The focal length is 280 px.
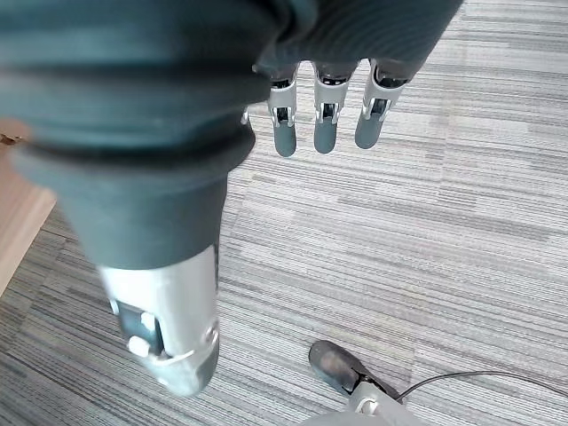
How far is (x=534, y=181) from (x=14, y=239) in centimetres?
119.9

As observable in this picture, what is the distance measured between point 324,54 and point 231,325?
0.56 m

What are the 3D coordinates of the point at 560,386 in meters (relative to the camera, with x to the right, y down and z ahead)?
(0.468, 0.259, 0.441)

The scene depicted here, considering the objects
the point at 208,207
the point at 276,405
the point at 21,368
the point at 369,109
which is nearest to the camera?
the point at 208,207

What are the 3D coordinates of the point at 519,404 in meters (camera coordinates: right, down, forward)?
(0.402, 0.287, 0.446)

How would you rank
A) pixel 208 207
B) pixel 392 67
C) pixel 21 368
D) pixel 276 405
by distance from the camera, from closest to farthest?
pixel 208 207
pixel 392 67
pixel 276 405
pixel 21 368

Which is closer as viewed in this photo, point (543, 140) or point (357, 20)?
point (357, 20)

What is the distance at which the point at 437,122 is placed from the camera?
2.112 ft

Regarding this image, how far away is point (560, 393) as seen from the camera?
0.44m

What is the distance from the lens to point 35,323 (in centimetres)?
66.8

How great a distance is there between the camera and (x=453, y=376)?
1.564 ft

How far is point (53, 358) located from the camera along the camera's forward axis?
2.053 feet

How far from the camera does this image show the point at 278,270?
591mm

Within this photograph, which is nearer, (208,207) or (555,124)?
(208,207)

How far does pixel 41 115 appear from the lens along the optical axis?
4.5 centimetres

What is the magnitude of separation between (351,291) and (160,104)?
55.4 cm

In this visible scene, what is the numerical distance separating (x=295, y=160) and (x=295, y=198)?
0.10 metres

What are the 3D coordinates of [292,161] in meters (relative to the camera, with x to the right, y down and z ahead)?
(0.053, -0.158, 0.686)

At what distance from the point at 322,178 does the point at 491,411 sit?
0.52 m

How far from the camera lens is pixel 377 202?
60.4cm

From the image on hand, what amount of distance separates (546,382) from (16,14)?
0.69m

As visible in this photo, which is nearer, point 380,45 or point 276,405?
point 380,45

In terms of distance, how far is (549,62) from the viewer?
0.64 m
